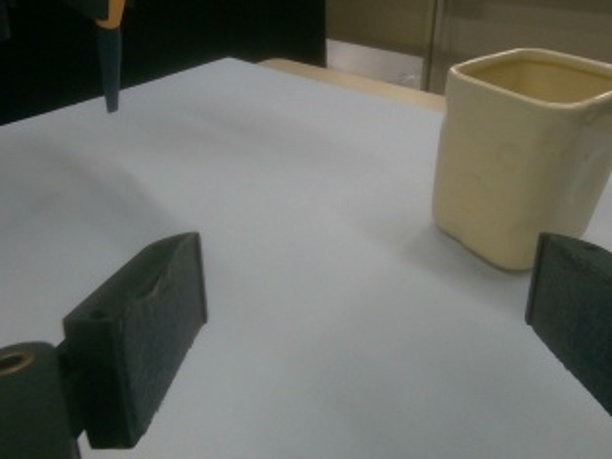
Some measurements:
**Question:** Please tell me the depth of the cup near (543,105) as seen from the camera.
**Answer:** 19.6 centimetres

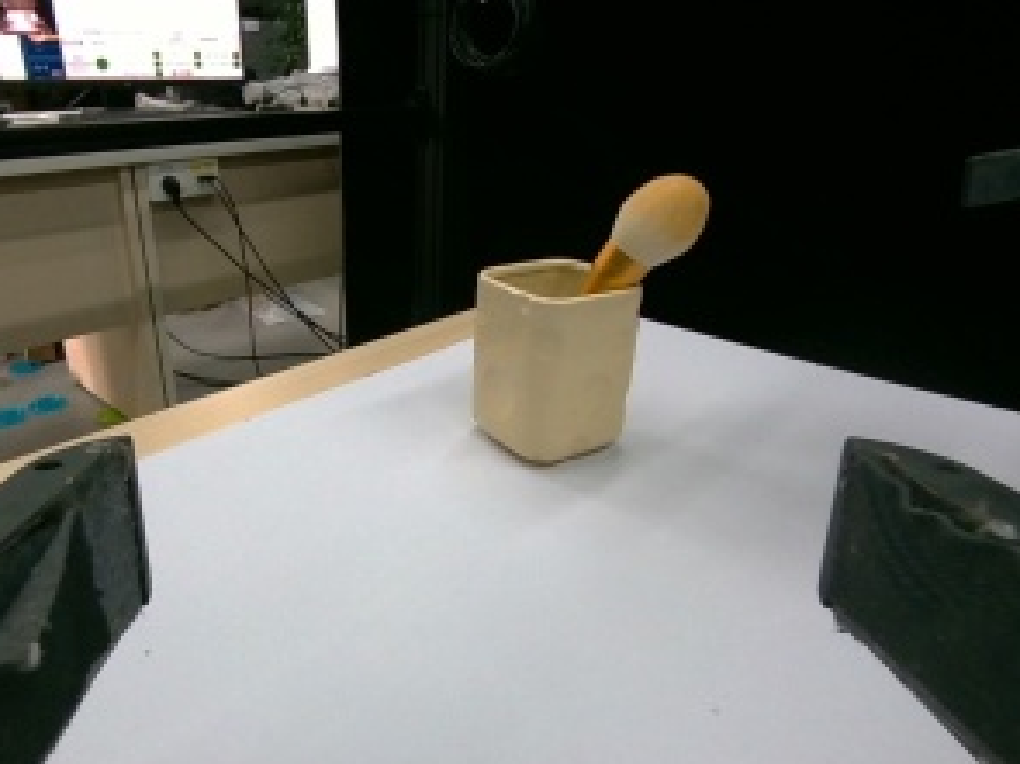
**Question:** Please tell me the depth of the makeup brush near (665,209) as seen from the camera.
**Answer:** 41.9 centimetres

